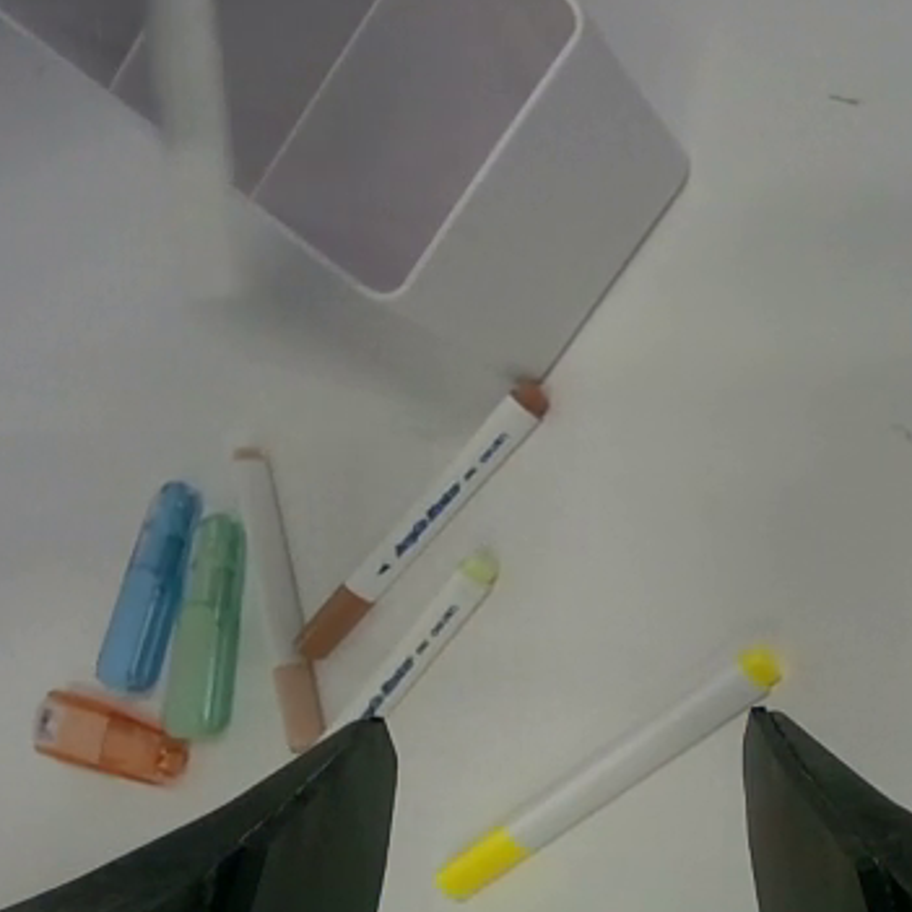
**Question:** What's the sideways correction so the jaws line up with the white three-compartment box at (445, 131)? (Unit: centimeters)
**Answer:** left by 4.0 cm

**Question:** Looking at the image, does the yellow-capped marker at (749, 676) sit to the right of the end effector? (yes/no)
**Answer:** yes

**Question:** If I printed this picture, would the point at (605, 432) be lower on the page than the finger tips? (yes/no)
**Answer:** no

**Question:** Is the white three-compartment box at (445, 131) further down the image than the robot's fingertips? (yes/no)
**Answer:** no

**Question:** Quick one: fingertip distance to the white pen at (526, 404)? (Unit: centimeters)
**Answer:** approx. 19.7 cm

